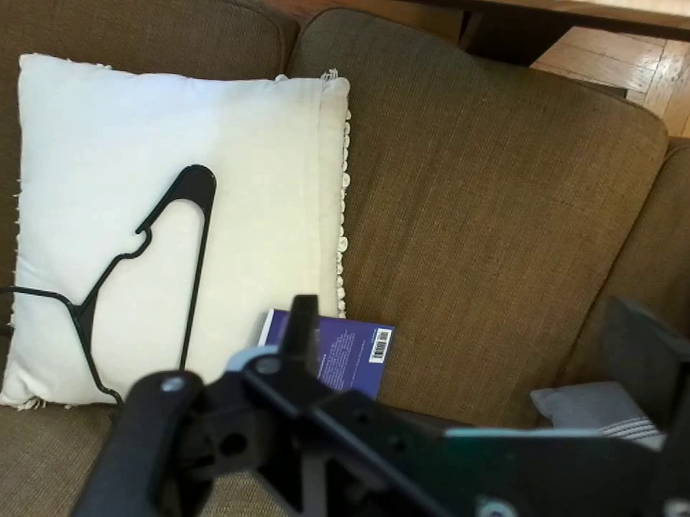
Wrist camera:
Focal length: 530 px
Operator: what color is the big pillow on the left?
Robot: The big pillow is white.
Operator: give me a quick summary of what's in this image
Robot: A robot gripper is over a couch with a pillow, a black hanger, a purple book and a grey fabric item with pale stripes on it.
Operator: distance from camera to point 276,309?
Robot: The depth is 645mm.
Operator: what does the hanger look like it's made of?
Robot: The hanger looks like it's made of plastic.
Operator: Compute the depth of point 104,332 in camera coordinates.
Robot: About 645mm.
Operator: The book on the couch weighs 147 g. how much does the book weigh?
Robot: The book weighs 147 g.
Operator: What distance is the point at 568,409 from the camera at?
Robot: 713mm or so.
